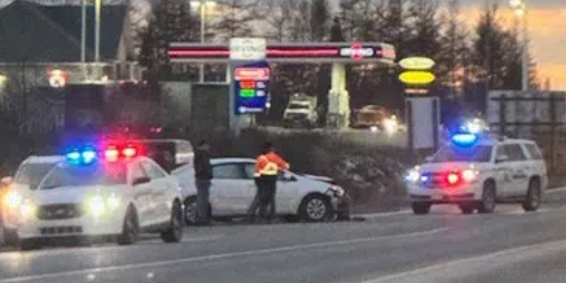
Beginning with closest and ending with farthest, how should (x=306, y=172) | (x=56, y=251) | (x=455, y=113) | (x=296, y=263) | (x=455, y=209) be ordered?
(x=296, y=263), (x=56, y=251), (x=455, y=209), (x=306, y=172), (x=455, y=113)

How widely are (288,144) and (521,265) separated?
3561 centimetres

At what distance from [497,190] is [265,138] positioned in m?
16.0

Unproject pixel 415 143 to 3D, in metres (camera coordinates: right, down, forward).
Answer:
(4.03, 0.05, 51.31)

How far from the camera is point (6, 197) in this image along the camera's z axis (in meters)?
28.9

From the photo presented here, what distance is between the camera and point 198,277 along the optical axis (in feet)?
64.6

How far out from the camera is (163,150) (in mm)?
38300

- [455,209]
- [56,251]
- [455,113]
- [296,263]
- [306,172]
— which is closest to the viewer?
[296,263]

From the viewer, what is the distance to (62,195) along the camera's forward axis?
27250mm

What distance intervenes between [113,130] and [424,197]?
8.17 metres

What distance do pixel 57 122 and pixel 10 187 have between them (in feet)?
94.4

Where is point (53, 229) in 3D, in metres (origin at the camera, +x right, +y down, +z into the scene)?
(-3.67, 1.41, 27.10)

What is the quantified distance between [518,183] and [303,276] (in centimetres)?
2139

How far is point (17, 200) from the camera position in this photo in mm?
27903

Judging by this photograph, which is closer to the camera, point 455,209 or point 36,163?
point 36,163

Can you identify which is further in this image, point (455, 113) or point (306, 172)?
point (455, 113)

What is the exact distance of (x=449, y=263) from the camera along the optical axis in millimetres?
21339

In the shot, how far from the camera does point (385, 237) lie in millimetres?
28169

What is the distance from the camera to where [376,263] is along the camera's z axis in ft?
71.8

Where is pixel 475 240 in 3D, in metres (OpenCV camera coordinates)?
(3.08, 1.59, 26.95)

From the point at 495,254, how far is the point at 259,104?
37.0 meters

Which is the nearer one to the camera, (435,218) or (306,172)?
(435,218)

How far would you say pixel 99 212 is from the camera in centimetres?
2717
